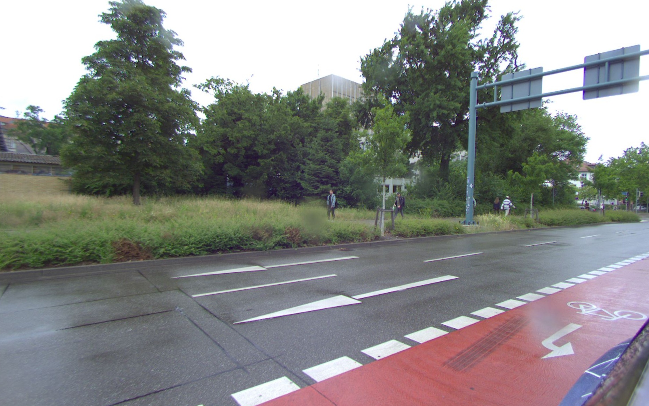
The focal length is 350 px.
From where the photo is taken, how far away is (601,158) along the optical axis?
31.2 m

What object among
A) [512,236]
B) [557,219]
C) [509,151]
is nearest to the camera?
[512,236]

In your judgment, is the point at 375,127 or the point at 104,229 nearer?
the point at 104,229

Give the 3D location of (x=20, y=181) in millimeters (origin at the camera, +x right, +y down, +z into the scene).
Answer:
(-20218, -1397, 22618)

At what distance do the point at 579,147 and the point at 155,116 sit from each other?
4109 cm

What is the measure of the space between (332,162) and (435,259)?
16563 mm

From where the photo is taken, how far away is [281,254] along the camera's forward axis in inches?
387

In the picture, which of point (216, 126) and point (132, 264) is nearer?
point (132, 264)

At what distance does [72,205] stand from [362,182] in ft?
55.8

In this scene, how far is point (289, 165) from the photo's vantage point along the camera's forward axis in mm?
29880

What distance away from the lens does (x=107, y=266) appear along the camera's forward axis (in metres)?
7.28

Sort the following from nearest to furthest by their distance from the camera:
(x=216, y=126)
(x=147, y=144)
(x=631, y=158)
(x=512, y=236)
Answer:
(x=512, y=236), (x=147, y=144), (x=216, y=126), (x=631, y=158)

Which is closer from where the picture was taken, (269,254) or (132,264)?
(132,264)

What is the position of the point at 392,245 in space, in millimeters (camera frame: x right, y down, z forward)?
(2333, 1413, 11968)

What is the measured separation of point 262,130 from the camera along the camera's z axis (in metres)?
29.1

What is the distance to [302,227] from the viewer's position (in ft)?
36.1

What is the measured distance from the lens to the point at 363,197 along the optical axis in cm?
2388

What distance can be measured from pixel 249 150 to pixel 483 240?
19631mm

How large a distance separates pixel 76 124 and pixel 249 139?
12.5m

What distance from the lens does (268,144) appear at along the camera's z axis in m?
31.3

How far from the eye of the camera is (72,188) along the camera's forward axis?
2341 centimetres

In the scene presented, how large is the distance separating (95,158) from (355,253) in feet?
46.4

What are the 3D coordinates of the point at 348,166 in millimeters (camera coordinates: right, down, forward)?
(1702, -2464, 24585)
